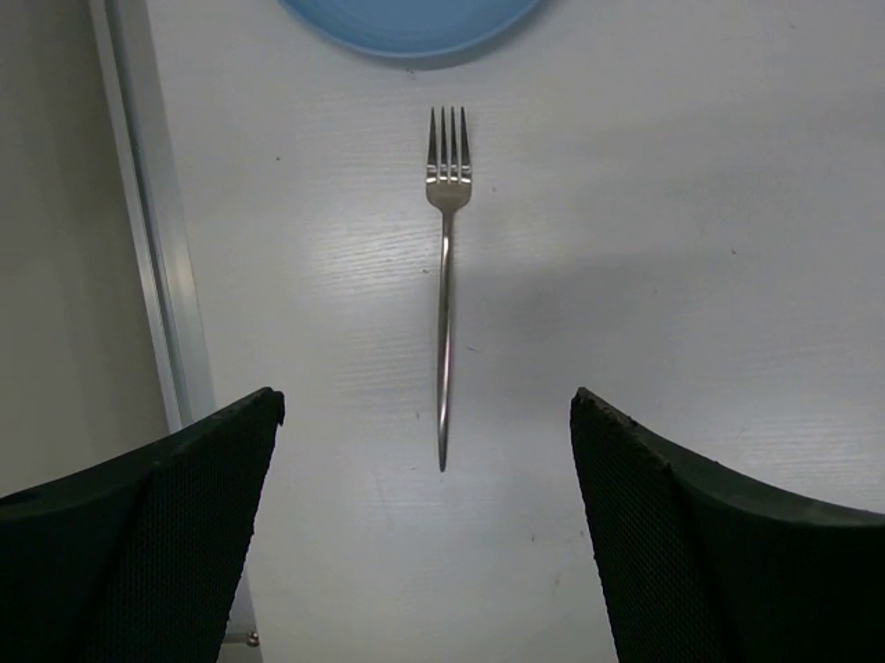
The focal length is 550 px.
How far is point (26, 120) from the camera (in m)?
0.31
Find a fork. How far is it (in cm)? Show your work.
Position in the image: (450, 173)
Edge pixels: (448, 122), (448, 428)
Apparent size = 428 - 122 = 306 px
Physical size: about 18.9 cm
Distance from the camera = focal length * physical size / apparent size = 550 * 18.9 / 306 = 34.0 cm
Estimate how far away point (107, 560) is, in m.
0.08
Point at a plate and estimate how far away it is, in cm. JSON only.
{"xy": [389, 28], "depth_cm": 30.7}
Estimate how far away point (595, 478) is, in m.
0.12
